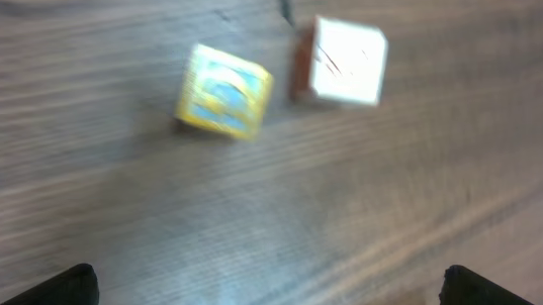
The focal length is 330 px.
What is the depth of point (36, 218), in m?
0.147
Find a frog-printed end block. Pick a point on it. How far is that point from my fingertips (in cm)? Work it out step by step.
Where the fingertips would meet: pixel (260, 283), depth ≈ 9.5 cm
Frog-printed end block: pixel (228, 82), depth ≈ 12.7 cm
Forward = object depth - fingertip depth = 12.7 - 9.5 = 3.2 cm
Right of the fingertips ≈ -1.3 cm
Down from the fingertips ≈ -6.7 cm
Distance = √(forward² + right² + down²) = √(3.2² + (-1.3)² + (-6.7)²) = 7.5 cm
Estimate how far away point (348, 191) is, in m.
0.181
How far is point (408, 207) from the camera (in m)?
0.192
